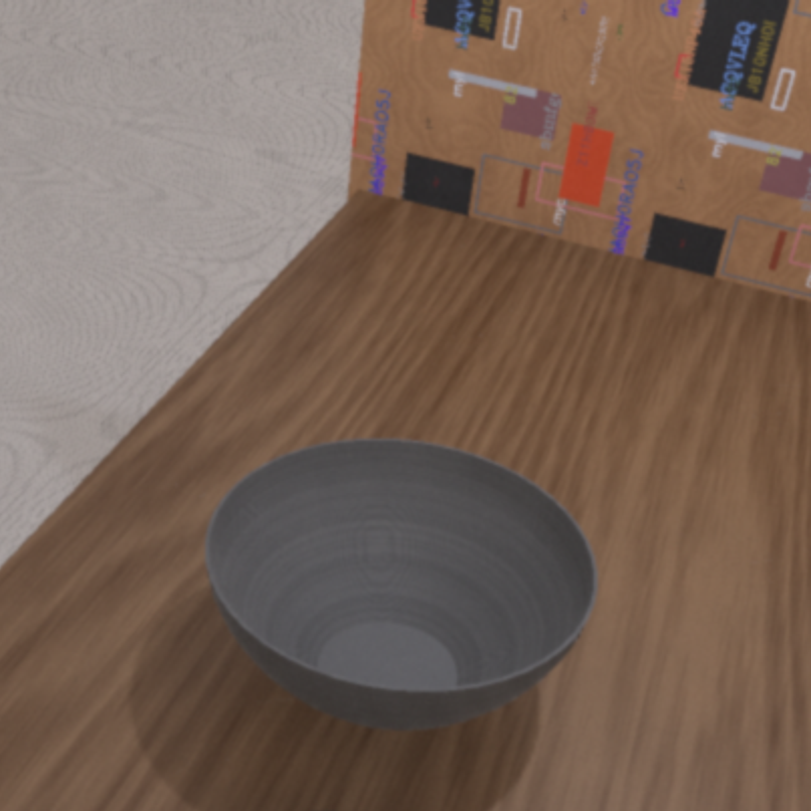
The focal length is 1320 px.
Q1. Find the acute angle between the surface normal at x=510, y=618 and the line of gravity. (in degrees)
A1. Approximately 48°

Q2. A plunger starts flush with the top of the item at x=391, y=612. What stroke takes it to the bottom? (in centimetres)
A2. Approximately 9 cm

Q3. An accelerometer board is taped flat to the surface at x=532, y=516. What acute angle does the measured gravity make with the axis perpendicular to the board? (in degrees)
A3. Approximately 71°

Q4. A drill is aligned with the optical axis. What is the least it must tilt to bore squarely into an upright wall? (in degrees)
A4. Approximately 33°

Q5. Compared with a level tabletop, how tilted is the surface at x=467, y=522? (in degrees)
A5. Approximately 58°

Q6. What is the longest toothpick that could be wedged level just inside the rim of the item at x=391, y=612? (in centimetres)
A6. Approximately 21 cm

